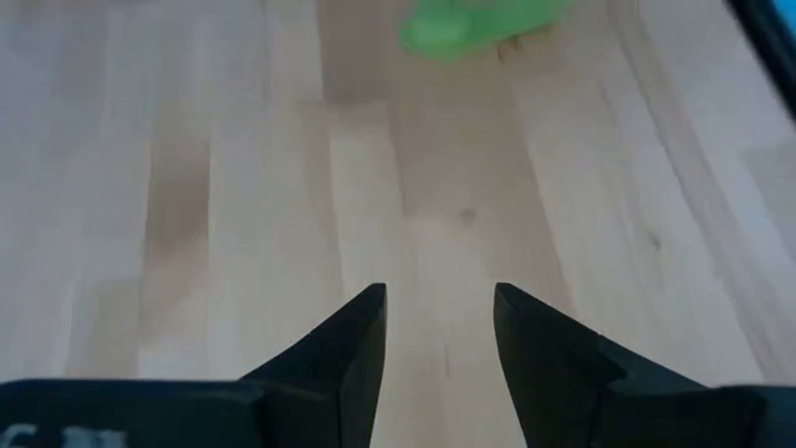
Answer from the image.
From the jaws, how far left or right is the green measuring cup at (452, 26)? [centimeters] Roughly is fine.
Right 3 centimeters
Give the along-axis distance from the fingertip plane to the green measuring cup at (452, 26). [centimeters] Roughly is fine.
26 centimeters
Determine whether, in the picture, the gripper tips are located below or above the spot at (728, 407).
Above
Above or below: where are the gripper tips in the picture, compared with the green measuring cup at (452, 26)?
Below
